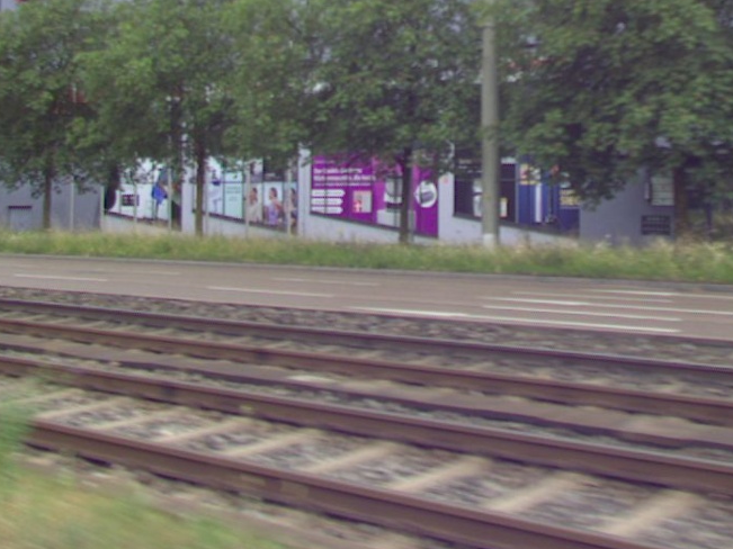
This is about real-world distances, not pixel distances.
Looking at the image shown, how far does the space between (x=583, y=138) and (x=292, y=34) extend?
33.5 feet

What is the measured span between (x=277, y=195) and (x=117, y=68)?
16.0 m

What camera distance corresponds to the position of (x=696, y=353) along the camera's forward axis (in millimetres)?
10059

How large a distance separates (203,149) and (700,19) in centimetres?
1910

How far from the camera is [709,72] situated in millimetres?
22596

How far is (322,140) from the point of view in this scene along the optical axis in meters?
33.9

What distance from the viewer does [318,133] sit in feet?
103

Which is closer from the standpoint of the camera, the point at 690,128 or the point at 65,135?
the point at 690,128

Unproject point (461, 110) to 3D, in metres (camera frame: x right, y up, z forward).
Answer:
(2.45, 4.11, 28.56)

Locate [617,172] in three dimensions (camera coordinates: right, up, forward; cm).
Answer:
(564, 222, 2491)

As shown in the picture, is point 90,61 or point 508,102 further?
point 90,61

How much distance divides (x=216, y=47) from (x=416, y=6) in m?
8.68

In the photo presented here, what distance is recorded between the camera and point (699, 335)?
12.1m

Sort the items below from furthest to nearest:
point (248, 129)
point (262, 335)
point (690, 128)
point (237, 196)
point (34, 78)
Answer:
point (237, 196) > point (34, 78) > point (248, 129) > point (690, 128) > point (262, 335)

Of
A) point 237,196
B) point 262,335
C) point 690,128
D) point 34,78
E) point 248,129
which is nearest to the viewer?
point 262,335

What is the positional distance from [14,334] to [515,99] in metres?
17.8

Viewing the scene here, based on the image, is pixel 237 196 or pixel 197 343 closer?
pixel 197 343

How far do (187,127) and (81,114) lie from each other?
28.2 ft

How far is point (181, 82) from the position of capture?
36.9 metres

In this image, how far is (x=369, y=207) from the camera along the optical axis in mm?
47119

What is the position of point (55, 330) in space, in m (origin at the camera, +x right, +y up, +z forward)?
(-3.37, -0.57, 12.56)

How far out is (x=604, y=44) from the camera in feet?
76.4

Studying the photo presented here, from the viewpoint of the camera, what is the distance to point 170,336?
13.4 meters
